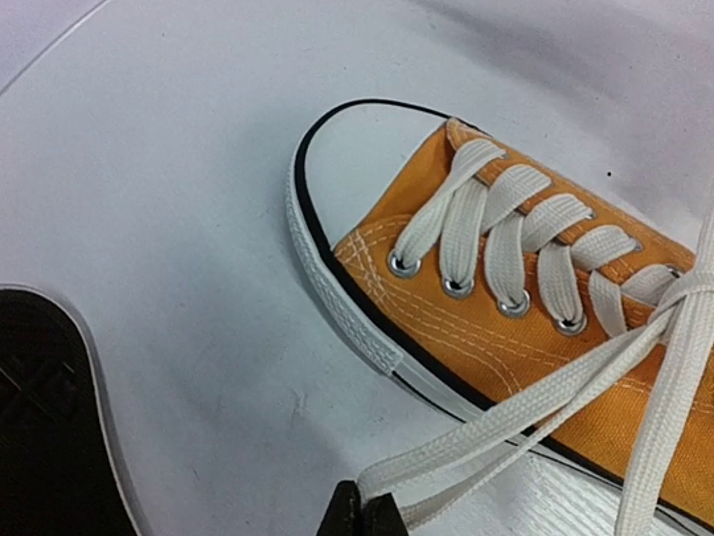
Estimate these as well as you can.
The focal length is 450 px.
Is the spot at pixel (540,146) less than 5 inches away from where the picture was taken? No.
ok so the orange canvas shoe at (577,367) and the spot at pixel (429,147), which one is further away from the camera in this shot The spot at pixel (429,147) is deeper.
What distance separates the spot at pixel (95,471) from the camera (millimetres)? Approximately 139 millimetres.
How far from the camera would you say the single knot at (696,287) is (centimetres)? Looks like 8.4 centimetres.
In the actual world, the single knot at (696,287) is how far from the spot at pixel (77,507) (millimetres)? Approximately 198 millimetres.
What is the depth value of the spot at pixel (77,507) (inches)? 4.8 inches or so.
